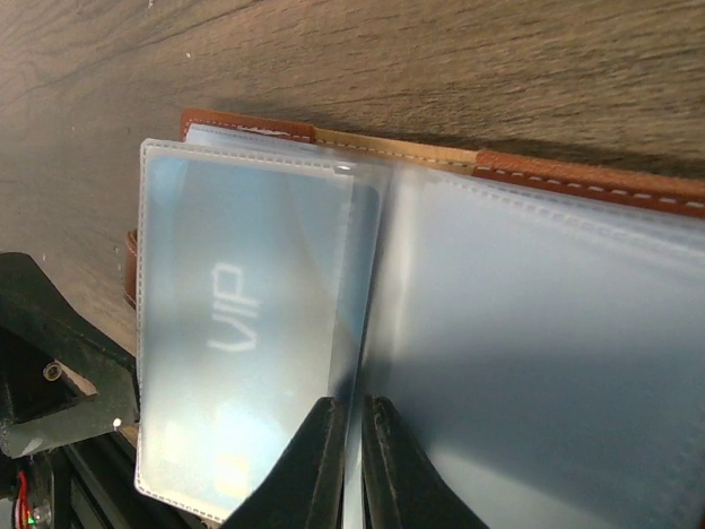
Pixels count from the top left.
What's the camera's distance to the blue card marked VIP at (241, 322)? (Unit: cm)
9.8 cm, roughly.
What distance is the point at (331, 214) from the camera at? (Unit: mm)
88 mm or so.
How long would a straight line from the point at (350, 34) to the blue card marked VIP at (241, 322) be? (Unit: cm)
Roughly 7.2 cm.
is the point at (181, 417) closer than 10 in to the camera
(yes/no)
Yes.
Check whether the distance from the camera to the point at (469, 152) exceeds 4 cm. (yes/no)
Yes.
